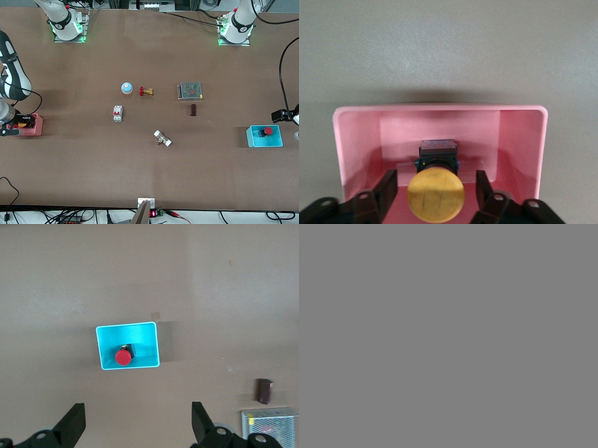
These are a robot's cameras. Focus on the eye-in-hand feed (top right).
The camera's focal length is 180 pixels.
In this image, is the pink box at (439, 108) less than 1.4in from the tips of the fingers?
no
What is the distance that the fingertips are from the yellow button at (435, 198)? Tell me briefly.
Roughly 1.9in.
